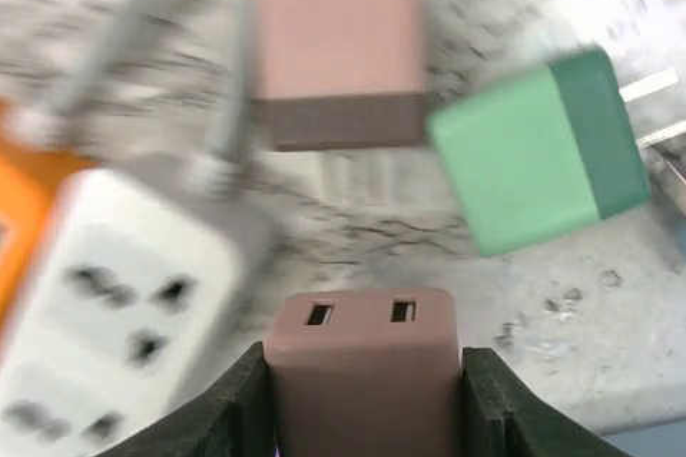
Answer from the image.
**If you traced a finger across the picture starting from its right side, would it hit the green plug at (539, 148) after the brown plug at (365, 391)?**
no

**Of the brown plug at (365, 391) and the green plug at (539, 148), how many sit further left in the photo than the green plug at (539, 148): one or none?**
one

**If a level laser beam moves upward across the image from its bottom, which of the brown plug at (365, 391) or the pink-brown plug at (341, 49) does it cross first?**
the brown plug

